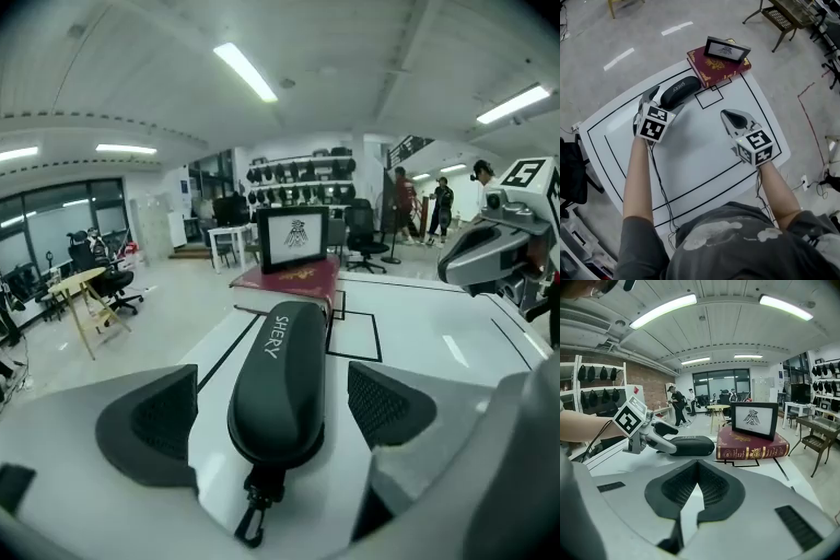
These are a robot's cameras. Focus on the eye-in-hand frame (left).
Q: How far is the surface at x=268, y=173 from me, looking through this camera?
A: 273.3 centimetres
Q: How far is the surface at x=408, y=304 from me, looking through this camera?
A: 25.4 centimetres
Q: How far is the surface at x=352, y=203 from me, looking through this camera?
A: 243.2 centimetres
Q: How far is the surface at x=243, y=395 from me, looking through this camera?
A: 8.8 centimetres
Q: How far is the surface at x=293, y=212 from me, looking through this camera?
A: 28.3 centimetres
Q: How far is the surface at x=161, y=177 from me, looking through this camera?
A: 390.8 centimetres
